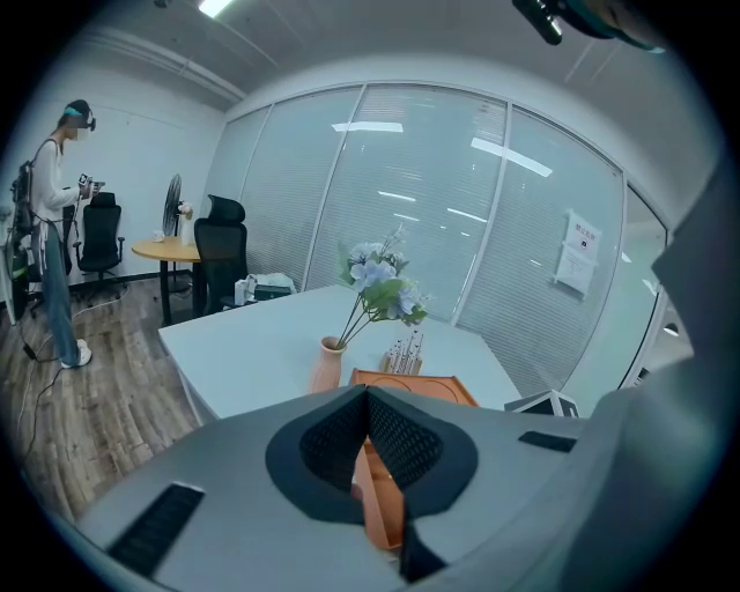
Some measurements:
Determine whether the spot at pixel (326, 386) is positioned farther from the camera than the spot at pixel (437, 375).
No
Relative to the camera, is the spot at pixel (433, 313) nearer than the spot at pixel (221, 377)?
No
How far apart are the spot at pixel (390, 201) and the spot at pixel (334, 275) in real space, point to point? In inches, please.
25.2 inches
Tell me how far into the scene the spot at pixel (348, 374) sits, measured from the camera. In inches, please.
16.2 inches
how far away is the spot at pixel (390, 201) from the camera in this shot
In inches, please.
41.5 inches
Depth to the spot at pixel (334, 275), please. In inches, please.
49.5 inches
